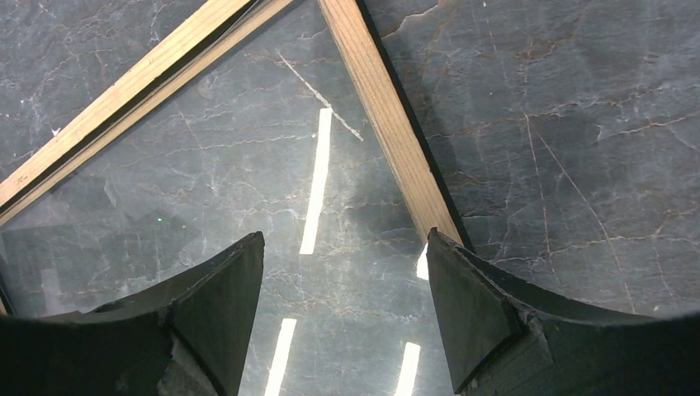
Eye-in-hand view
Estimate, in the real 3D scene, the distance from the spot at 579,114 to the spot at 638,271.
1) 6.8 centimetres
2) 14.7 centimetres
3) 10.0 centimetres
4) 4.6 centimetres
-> 1) 6.8 centimetres
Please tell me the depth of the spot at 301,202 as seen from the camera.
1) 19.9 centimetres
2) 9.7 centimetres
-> 1) 19.9 centimetres
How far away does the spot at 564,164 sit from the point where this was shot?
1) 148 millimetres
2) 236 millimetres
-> 1) 148 millimetres
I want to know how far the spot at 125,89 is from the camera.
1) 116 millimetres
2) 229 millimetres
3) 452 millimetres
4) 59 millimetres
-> 2) 229 millimetres
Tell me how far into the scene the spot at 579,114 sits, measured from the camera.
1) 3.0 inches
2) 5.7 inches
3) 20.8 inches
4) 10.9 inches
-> 2) 5.7 inches
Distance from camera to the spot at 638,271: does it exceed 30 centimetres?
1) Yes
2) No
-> 2) No
